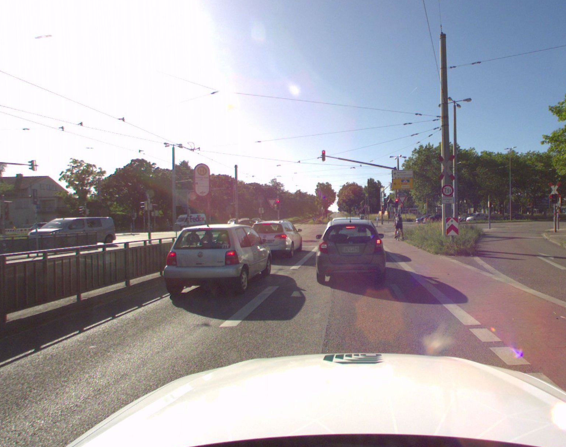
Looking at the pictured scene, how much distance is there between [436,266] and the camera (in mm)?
10376

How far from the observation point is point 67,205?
7399 cm

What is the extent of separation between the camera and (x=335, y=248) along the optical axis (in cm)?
809

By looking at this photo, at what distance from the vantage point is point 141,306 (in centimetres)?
699

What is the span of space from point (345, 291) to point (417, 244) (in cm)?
1159

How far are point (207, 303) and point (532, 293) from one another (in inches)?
248

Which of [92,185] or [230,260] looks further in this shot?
[92,185]

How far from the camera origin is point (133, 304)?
7.16m

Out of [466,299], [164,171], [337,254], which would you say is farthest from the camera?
[164,171]

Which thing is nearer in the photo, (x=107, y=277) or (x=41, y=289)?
(x=41, y=289)

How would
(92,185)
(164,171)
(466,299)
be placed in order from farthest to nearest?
1. (164,171)
2. (92,185)
3. (466,299)

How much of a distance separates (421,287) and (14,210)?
87696 mm

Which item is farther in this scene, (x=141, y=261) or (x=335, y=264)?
(x=141, y=261)

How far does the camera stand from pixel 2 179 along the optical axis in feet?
248

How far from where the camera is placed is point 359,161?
1187 inches

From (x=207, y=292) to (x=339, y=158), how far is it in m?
24.0

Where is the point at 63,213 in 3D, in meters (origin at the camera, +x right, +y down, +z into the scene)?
(-41.28, -1.89, 78.44)

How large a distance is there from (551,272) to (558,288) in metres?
2.40

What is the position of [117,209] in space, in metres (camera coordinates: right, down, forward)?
(-34.66, -3.14, 85.54)

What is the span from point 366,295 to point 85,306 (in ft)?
16.5

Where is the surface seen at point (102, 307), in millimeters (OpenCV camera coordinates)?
(-3061, 1459, 6976)

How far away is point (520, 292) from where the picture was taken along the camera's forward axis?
6.35 metres

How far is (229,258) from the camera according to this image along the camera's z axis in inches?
297
